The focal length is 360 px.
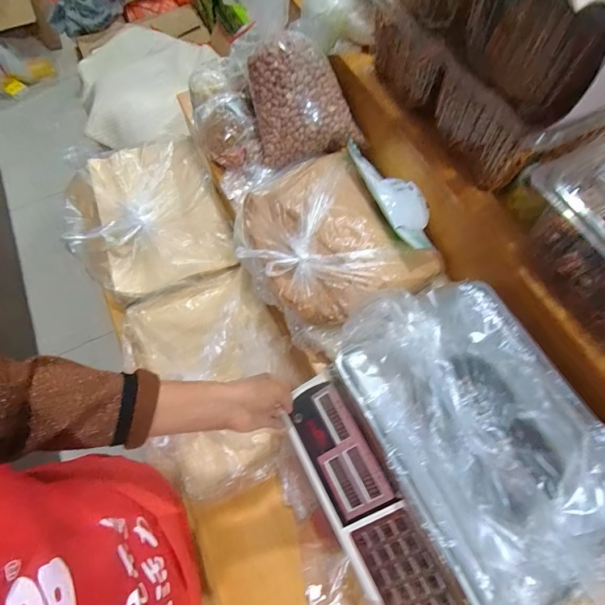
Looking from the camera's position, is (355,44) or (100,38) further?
(100,38)

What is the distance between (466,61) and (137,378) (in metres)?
0.583

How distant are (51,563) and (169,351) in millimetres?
523

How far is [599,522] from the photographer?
383 millimetres

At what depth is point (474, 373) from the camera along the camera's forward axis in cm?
46.6

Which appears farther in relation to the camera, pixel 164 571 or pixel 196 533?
pixel 196 533

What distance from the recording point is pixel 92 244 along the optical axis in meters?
0.784

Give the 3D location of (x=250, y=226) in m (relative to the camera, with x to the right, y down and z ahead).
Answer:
(-0.090, -0.133, 0.633)

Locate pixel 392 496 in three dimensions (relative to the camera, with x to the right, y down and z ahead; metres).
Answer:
(0.111, 0.240, 0.450)

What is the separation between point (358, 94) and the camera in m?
0.693

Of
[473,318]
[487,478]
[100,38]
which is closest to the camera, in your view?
[487,478]

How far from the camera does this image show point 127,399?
385 mm

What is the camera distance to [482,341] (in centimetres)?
47.2

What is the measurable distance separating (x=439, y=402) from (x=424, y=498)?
108 millimetres

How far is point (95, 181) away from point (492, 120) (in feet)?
2.676

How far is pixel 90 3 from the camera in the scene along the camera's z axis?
1569 mm

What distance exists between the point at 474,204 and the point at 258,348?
44.3 cm

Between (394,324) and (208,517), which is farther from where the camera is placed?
(208,517)

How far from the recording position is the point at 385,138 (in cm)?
72.0

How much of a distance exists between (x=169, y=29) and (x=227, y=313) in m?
1.589

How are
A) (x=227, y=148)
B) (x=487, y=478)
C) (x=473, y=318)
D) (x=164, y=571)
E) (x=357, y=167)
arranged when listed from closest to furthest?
(x=164, y=571) < (x=487, y=478) < (x=473, y=318) < (x=357, y=167) < (x=227, y=148)

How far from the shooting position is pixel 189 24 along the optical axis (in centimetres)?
160.1

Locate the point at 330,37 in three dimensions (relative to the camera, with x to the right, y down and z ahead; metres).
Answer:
(0.053, -0.497, 0.684)
